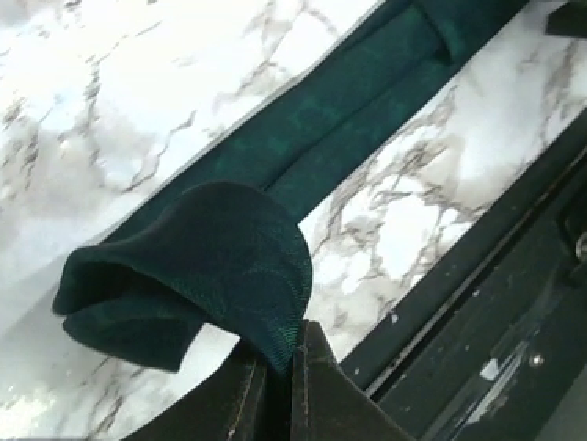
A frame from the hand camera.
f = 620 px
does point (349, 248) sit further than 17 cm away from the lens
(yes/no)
yes

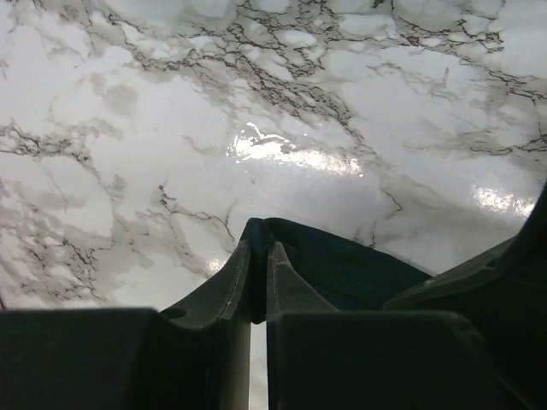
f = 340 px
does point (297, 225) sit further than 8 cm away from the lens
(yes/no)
yes

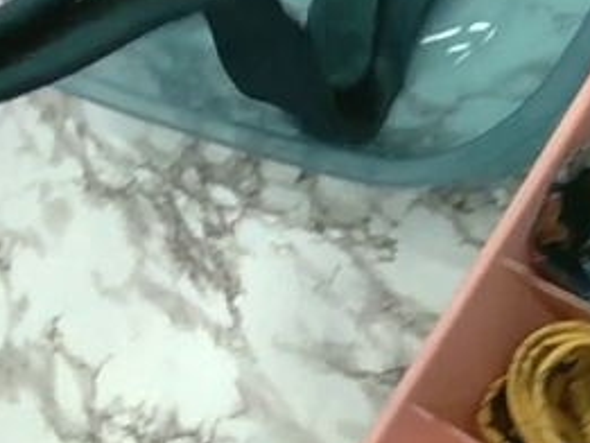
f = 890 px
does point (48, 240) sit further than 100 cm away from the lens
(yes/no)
no

